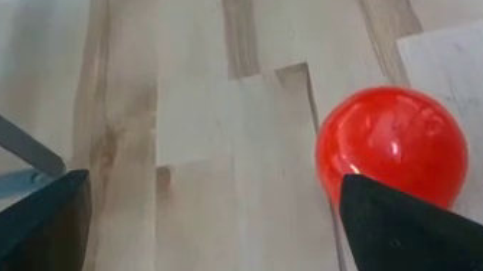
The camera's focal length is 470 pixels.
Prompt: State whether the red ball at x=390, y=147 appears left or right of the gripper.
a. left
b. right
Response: b

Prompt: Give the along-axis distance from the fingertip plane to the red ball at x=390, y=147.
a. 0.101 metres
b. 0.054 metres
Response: b

